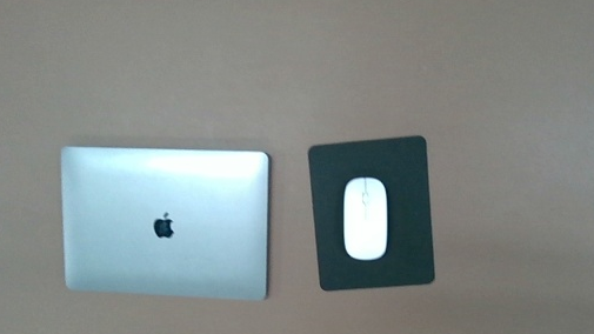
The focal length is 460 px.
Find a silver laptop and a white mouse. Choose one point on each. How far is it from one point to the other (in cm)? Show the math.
Silver laptop: pixel (161, 220), depth ≈ 65.5 cm
White mouse: pixel (365, 196), depth ≈ 62.6 cm
Difference in the image plane ≈ 29.2 cm
Depth difference = 65.5 − 62.6 = 2.9 cm
Distance = √(difference in the image plane² + depth difference²) = √(29.2² + 2.9²) = 29.3 cm
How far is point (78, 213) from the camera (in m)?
0.665
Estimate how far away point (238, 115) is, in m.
0.644
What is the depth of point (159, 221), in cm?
65.5
